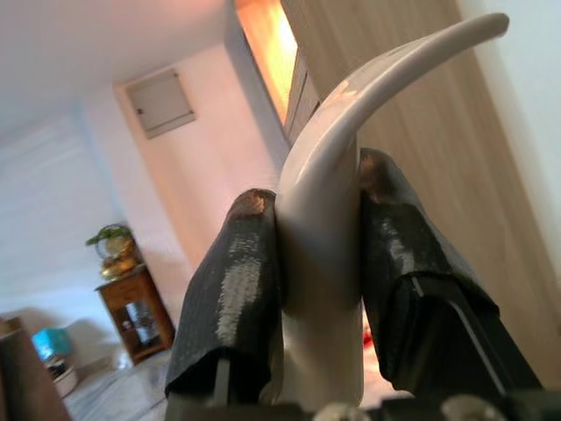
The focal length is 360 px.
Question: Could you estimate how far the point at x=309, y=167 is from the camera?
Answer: roughly 6.9 centimetres

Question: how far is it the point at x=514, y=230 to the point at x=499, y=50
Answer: roughly 46.1 centimetres

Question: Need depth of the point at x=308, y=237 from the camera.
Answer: roughly 7.4 centimetres

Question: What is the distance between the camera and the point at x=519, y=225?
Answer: roughly 94.1 centimetres

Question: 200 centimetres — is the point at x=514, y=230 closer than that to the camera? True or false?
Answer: true

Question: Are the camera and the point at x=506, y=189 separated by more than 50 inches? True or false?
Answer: false

